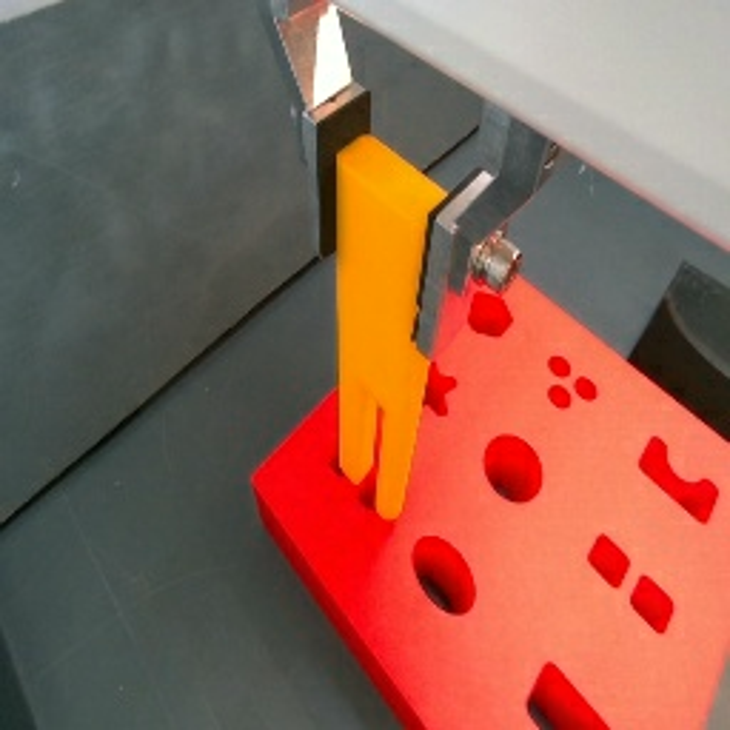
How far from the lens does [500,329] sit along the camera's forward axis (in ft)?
1.130

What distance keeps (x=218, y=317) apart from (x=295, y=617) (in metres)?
0.189

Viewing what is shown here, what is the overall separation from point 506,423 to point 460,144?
33.0cm

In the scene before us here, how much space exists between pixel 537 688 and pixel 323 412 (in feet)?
0.560

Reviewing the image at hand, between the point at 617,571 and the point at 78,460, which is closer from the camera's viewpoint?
the point at 617,571

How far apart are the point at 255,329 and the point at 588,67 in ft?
1.131

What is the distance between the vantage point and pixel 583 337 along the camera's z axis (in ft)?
1.059

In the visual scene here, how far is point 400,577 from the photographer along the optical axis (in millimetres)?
241

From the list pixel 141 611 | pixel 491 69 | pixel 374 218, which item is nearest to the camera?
pixel 491 69

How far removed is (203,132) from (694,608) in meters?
0.403

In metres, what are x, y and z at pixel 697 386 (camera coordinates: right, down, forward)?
(0.245, 0.010, 0.318)

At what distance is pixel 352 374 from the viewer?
0.627 feet

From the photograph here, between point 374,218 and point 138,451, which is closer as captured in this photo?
point 374,218

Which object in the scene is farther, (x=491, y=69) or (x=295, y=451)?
(x=295, y=451)

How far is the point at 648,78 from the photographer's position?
60 mm

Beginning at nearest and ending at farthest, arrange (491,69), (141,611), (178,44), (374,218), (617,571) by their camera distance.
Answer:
(491,69), (374,218), (617,571), (141,611), (178,44)

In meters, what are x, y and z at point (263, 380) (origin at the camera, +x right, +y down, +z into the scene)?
(-0.075, 0.008, 0.362)

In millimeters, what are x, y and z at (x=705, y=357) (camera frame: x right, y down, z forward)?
(242, -5, 307)

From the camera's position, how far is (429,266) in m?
0.119

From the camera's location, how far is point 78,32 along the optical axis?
31.0 centimetres

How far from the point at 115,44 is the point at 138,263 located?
120 mm

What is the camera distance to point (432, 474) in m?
0.270

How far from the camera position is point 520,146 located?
104 mm
